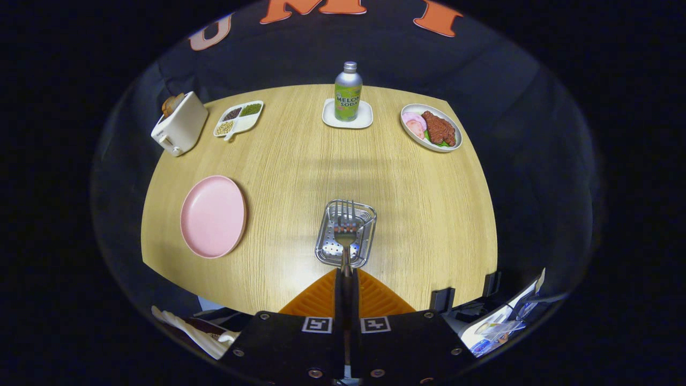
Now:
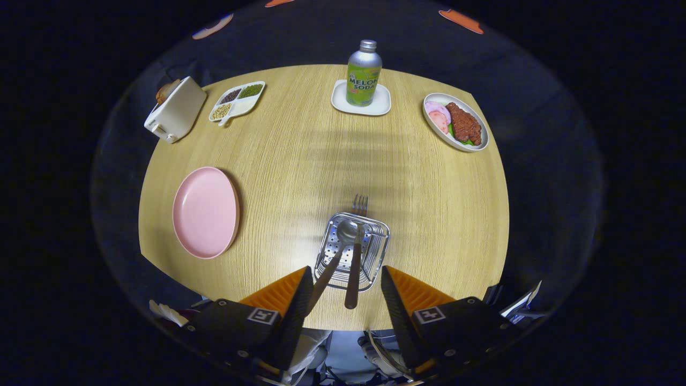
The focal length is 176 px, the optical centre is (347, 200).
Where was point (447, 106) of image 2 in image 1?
[422, 115]
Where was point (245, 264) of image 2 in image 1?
[250, 262]
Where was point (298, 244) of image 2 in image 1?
[299, 240]
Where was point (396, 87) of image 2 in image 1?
[377, 102]
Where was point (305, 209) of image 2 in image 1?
[305, 211]
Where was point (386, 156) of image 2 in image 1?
[371, 162]
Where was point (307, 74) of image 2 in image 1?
[299, 95]
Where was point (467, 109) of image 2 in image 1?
[441, 115]
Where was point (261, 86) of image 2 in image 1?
[260, 105]
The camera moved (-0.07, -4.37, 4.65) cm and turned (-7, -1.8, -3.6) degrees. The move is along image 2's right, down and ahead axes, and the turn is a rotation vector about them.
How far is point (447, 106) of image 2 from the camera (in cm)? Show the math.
Same point in image 1: (422, 115)
Lens distortion: too large to triangulate
Depth by eye ≈ 33.9 cm
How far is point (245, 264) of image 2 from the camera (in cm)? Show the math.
Same point in image 1: (250, 262)
Lens distortion: too large to triangulate
Depth by eye ≈ 26.5 cm
